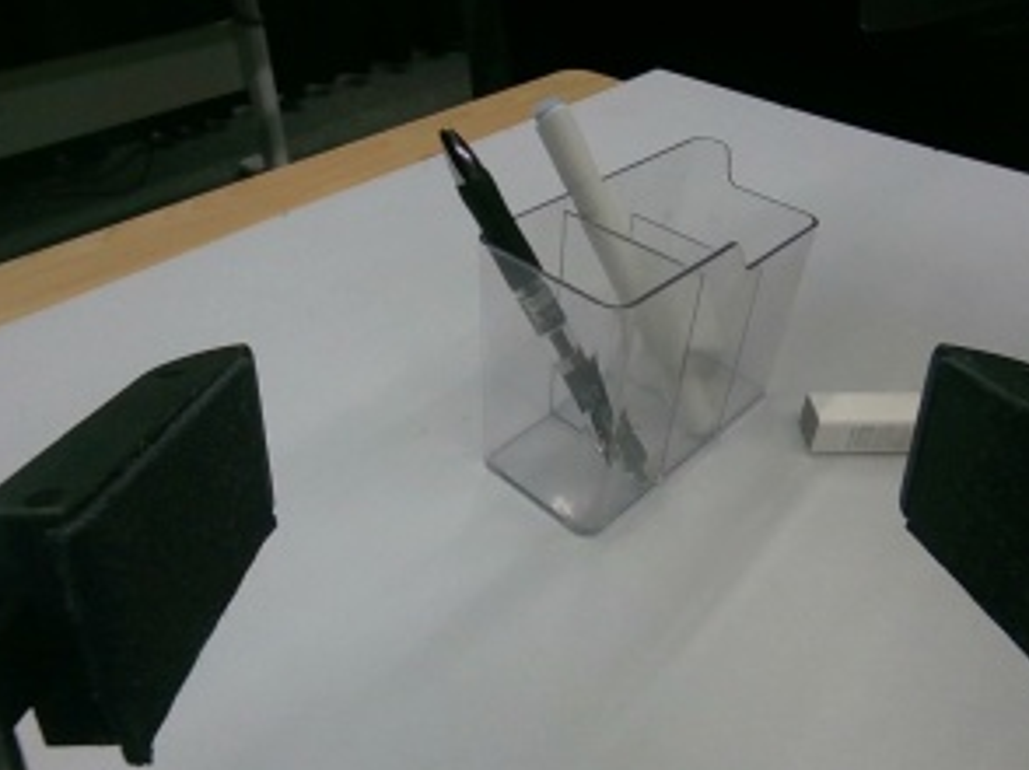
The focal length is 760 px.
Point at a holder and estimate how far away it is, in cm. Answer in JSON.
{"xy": [673, 285], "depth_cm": 22.8}
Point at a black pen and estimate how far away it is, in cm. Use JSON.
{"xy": [484, 197], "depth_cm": 23.4}
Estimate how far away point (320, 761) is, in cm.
21.9
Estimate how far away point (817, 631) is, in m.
0.256
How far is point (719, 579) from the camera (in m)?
0.271
